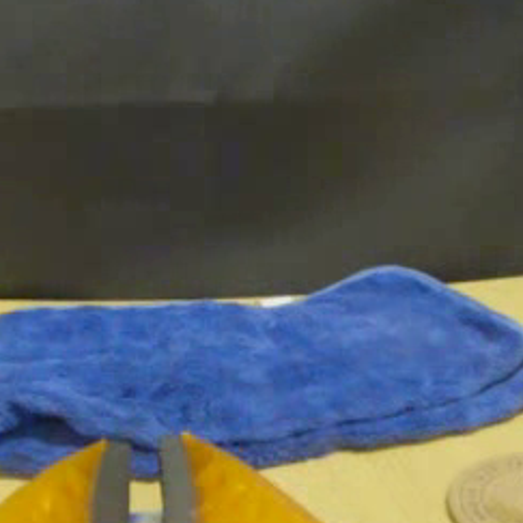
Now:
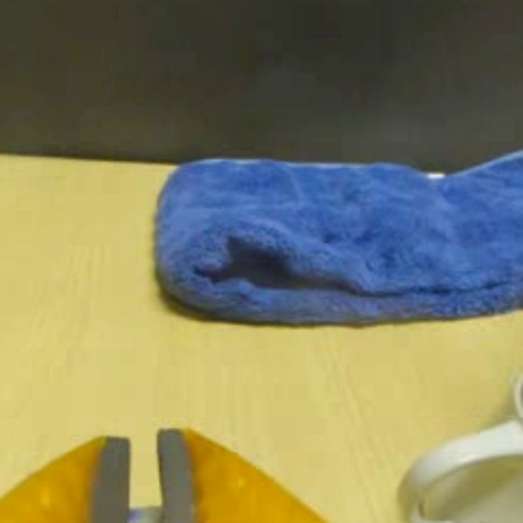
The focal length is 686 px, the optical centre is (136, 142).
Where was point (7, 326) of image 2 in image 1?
out of view
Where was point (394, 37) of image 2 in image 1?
[229, 157]
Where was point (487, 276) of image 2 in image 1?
[293, 425]
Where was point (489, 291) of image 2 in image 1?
[296, 439]
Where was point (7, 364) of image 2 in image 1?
out of view
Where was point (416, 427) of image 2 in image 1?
out of view
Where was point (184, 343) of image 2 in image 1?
out of view
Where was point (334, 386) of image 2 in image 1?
out of view
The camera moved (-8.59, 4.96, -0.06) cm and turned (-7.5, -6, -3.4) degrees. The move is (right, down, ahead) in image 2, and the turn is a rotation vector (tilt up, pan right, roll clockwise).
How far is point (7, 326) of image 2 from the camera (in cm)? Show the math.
Same point in image 1: out of view, so can't triangulate
Estimated depth: about 32.9 cm
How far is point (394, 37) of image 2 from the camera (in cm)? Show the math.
Same point in image 1: (229, 157)
Lens distortion: too large to triangulate
Estimated depth: about 56.2 cm
